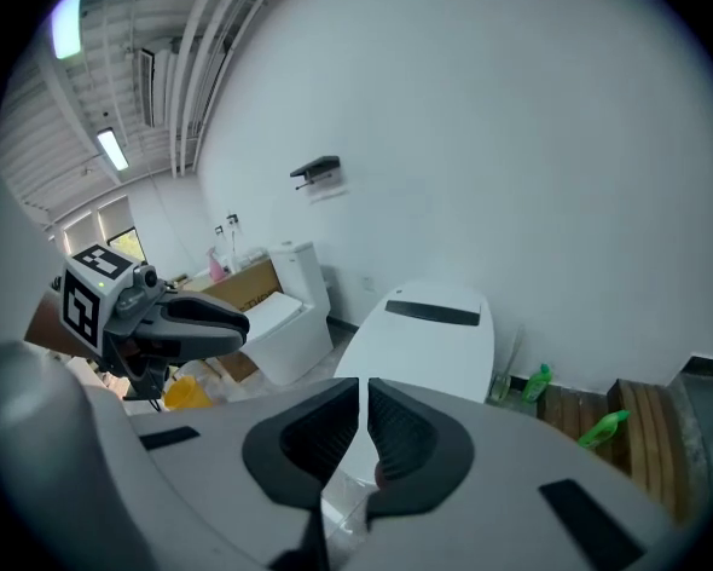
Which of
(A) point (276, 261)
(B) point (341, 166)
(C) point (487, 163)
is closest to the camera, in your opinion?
(C) point (487, 163)

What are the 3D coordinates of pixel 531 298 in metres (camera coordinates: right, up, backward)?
(0.607, -0.041, -0.484)

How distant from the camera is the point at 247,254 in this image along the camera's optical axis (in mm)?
1311

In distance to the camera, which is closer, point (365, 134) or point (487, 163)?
point (487, 163)

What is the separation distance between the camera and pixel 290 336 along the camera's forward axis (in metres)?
0.935

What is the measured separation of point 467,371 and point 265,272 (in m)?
1.191

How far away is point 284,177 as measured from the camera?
1077 millimetres

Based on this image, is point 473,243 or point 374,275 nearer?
point 473,243

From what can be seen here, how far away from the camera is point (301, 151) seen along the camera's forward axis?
887 millimetres

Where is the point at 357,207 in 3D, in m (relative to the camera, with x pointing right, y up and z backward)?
(0.001, 0.368, -0.828)

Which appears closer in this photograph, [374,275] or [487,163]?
[487,163]

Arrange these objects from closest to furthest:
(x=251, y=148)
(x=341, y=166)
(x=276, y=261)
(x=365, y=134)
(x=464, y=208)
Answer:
(x=464, y=208) < (x=365, y=134) < (x=341, y=166) < (x=276, y=261) < (x=251, y=148)

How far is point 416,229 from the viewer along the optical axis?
2.248 ft

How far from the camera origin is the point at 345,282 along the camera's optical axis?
113.4 cm

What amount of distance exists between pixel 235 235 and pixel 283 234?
1527 millimetres

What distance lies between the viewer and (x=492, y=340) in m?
0.408

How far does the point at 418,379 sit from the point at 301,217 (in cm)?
112.3

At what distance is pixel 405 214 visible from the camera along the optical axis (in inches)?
27.10

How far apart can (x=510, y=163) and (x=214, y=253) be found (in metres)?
1.525

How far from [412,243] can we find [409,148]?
0.367 meters

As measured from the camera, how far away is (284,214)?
1.254m

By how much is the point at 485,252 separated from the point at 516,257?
0.108 m

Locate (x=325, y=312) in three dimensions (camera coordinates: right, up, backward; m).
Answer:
(-0.185, -0.162, -1.081)
